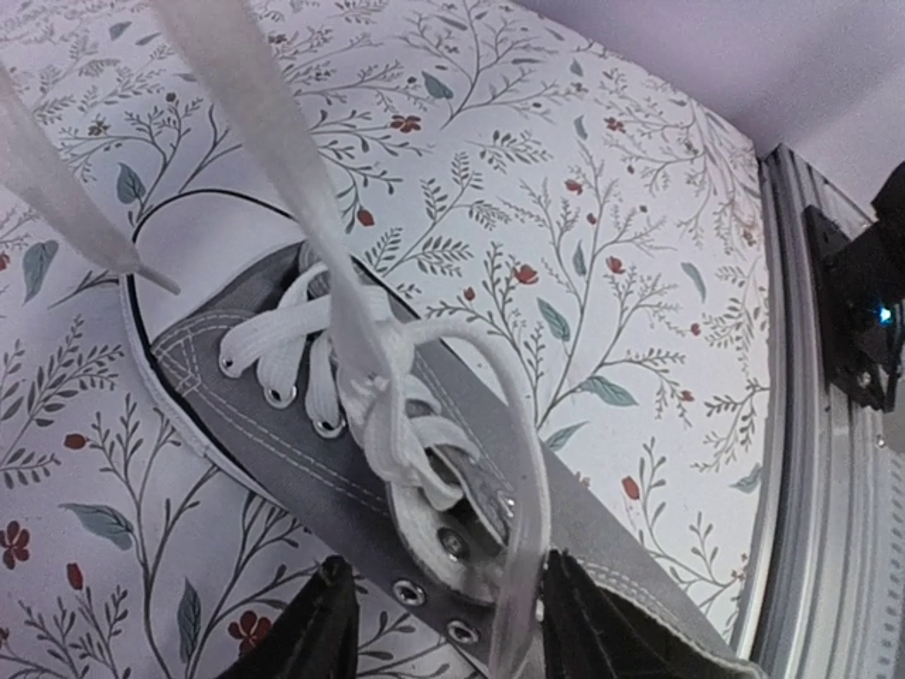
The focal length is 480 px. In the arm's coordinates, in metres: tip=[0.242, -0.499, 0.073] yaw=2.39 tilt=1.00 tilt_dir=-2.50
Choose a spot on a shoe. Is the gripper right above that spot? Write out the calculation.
Shoe: at (283, 425)
Spot straight below the gripper: (442, 577)
Error right in the picture ≈ -0.040 m
Error up in the picture ≈ 0.038 m
Picture right, in the arm's axes = (cos(yaw), sin(yaw)) = (cos(2.39), sin(2.39)) = (-0.731, 0.683)
Picture up, in the arm's axes = (-sin(yaw), cos(yaw)) = (-0.683, -0.731)
Move = error right × picture right + error up × picture up = -0.040 × (-0.731, 0.683) + 0.038 × (-0.683, -0.731) = (0.003, -0.055) m
Target = tip + move = (0.242, -0.499) + (0.003, -0.055) = (0.245, -0.554) m
Length of the move = √(0.003² + (-0.055)²) = 0.055 m
Lined up (within 0.02 m)? 0.055 ≥ 0.02, so no
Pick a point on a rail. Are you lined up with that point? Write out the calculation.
Rail: at (827, 425)
Spot straight below the gripper: (442, 577)
Error right in the picture ≈ 0.261 m
Error up in the picture ≈ 0.065 m
Picture right, in the arm's axes = (cos(yaw), sin(yaw)) = (cos(2.39), sin(2.39)) = (-0.731, 0.683)
Picture up, in the arm's axes = (-sin(yaw), cos(yaw)) = (-0.683, -0.731)
Move = error right × picture right + error up × picture up = 0.261 × (-0.731, 0.683) + 0.065 × (-0.683, -0.731) = (-0.235, 0.131) m
Target = tip + move = (0.242, -0.499) + (-0.235, 0.131) = (0.007, -0.368) m
Length of the move = √((-0.235)² + 0.131²) = 0.269 m
Lined up (within 0.02 m)? 0.269 ≥ 0.02, so no
